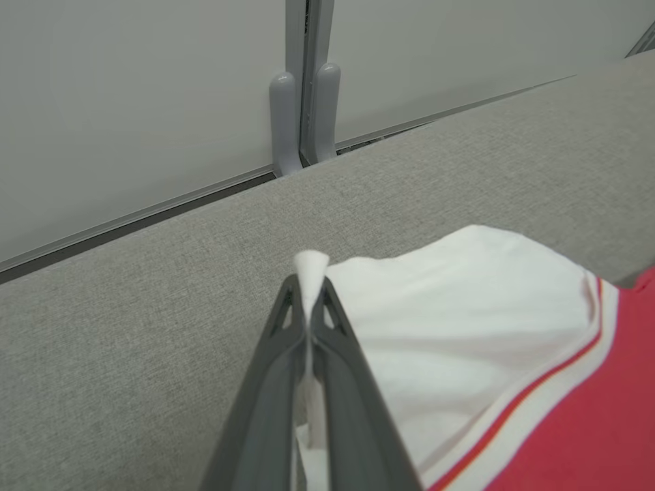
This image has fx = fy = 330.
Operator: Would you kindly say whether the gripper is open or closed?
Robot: The gripper is closed, pinching some white fabric.
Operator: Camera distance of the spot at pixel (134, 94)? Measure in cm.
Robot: 37.2 cm
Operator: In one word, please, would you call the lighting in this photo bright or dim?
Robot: Dim
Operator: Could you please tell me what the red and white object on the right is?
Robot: It is a piece of clothing.
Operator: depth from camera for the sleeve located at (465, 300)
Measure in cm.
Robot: 15.8 cm
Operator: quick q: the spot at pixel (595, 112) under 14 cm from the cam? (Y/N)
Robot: N
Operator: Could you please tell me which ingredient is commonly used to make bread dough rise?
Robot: Yeast
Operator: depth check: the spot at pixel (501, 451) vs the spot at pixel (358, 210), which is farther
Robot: the spot at pixel (358, 210)
